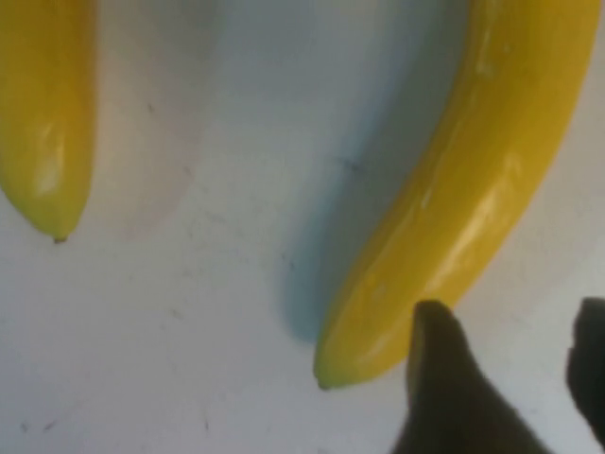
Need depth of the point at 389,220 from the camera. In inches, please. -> 6.9 in
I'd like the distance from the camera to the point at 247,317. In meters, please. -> 0.217 m
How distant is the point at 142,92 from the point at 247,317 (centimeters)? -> 9.1 cm
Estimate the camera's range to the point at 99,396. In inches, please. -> 9.1 in
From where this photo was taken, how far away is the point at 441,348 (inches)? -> 3.7 in
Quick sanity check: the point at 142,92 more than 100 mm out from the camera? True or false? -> True
